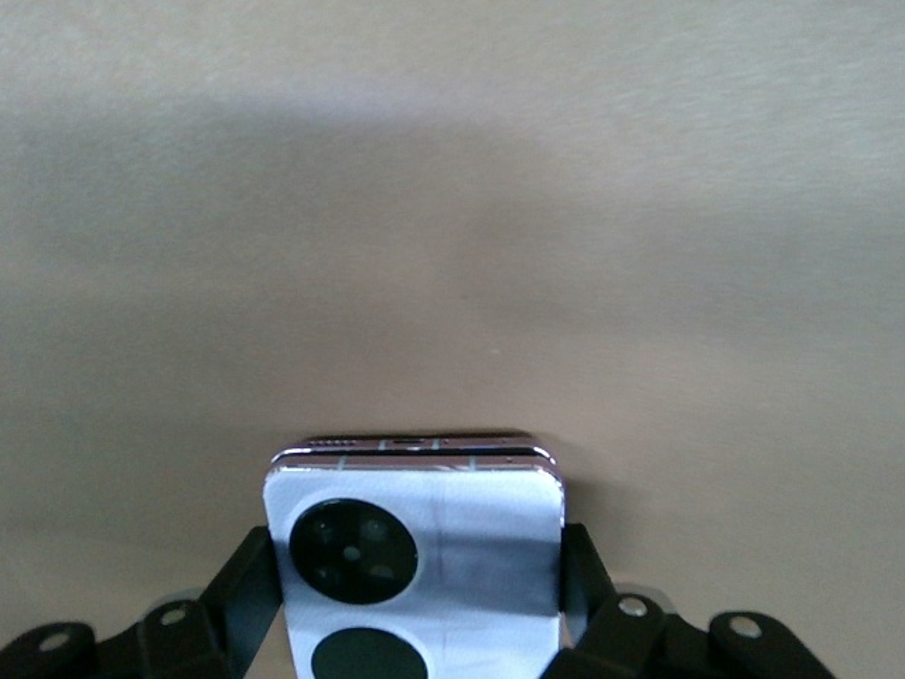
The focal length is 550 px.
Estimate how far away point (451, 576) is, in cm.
13.5
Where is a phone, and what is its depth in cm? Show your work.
Position in the image: (413, 545)
Endpoints: (276, 555), (559, 555)
Size in pixels = 559 - 276 = 283 px
Actual size ≈ 7.0 cm
Distance = focal length * actual size / size in pixels = 550 * 7.0 / 283 = 13.6 cm
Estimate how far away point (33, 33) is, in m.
0.117
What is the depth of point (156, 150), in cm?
12.4
